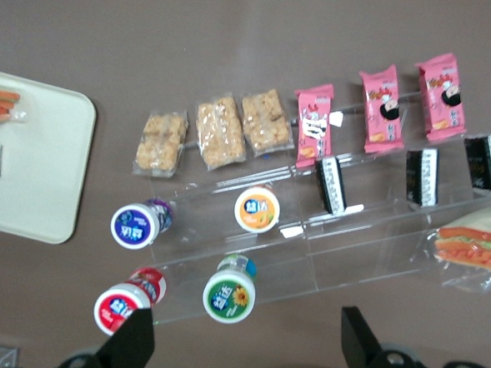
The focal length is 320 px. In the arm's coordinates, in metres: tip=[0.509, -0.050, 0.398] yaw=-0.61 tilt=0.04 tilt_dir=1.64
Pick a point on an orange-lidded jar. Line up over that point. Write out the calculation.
Orange-lidded jar: pixel (258, 208)
Spot straight below the gripper: (268, 225)
Gap right in the picture ~ -0.013 m
Gap up in the picture ~ 0.022 m
Picture right, in the arm's axes = (cos(yaw), sin(yaw)) = (cos(-0.61), sin(-0.61)) = (0.820, -0.573)
Picture up, in the arm's axes = (-sin(yaw), cos(yaw)) = (0.573, 0.820)
Move = gap right * picture right + gap up * picture up = -0.013 * (0.820, -0.573) + 0.022 * (0.573, 0.820) = (0.002, 0.025) m
New position = tip + move = (0.509, -0.050) + (0.002, 0.025) = (0.511, -0.025) m
Distance to move = sqrt(0.002**2 + 0.025**2) = 0.025 m
Lined up before moving (within 0.02 m)? 0.025 >= 0.02, so no
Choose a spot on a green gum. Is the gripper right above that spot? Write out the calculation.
Green gum: pixel (227, 299)
Spot straight below the gripper: (268, 225)
Gap right in the picture ~ -0.041 m
Gap up in the picture ~ -0.067 m
Picture right, in the arm's axes = (cos(yaw), sin(yaw)) = (cos(-0.61), sin(-0.61)) = (0.820, -0.573)
Picture up, in the arm's axes = (-sin(yaw), cos(yaw)) = (0.573, 0.820)
Move = gap right * picture right + gap up * picture up = -0.041 * (0.820, -0.573) + (-0.067) * (0.573, 0.820) = (-0.072, -0.031) m
New position = tip + move = (0.509, -0.050) + (-0.072, -0.031) = (0.437, -0.081) m
Distance to move = sqrt((-0.072)**2 + (-0.031)**2) = 0.078 m
Lined up (within 0.02 m)? 0.078 >= 0.02, so no
